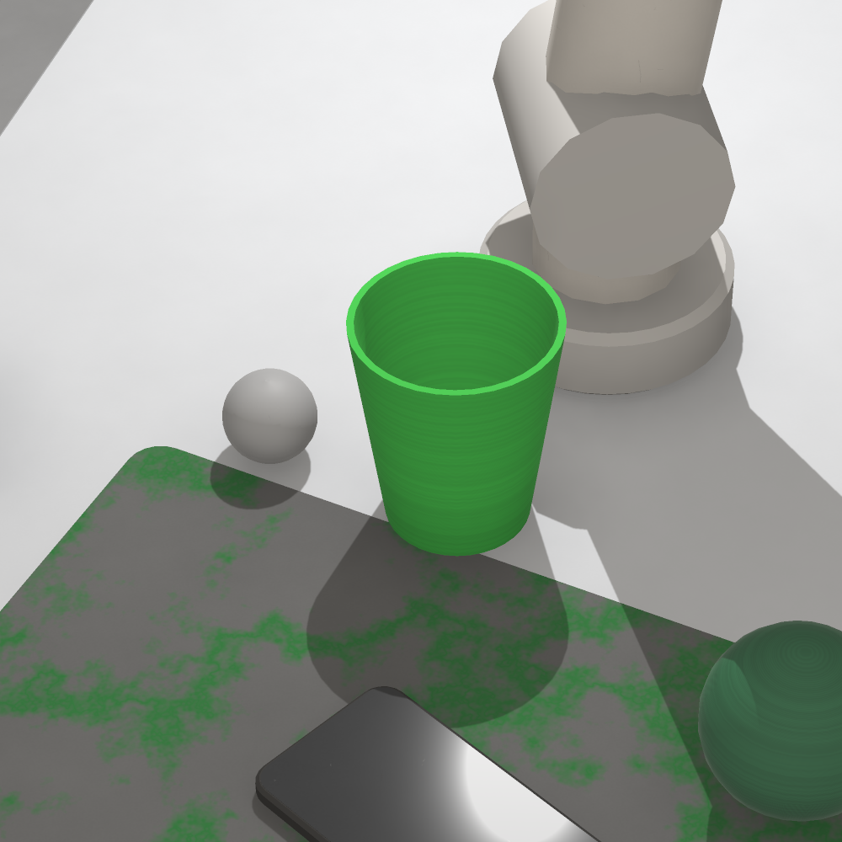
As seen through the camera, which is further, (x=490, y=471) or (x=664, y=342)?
(x=664, y=342)

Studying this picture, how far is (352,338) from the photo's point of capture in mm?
1120

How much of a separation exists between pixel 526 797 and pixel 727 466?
8.14 inches

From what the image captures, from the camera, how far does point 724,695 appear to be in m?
1.03

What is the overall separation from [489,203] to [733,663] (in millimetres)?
366

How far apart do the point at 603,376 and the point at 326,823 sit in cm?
26.5

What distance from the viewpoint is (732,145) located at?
4.503ft

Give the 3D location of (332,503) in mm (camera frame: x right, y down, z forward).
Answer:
(-37, 34, 1195)

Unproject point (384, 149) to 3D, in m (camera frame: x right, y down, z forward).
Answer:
(-0.017, -0.129, 1.374)

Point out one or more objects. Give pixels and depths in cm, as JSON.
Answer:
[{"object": "ball", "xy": [269, 416], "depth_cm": 118.6}]

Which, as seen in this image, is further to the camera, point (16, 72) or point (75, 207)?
point (16, 72)

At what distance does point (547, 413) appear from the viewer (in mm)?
1140

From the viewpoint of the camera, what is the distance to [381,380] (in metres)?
1.10

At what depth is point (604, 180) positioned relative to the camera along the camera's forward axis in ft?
3.84

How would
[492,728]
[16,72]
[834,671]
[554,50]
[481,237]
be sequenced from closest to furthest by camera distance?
1. [834,671]
2. [492,728]
3. [554,50]
4. [481,237]
5. [16,72]

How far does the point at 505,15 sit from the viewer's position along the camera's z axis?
1455 millimetres

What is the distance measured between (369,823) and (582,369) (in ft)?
0.84

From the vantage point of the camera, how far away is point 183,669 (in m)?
1.13
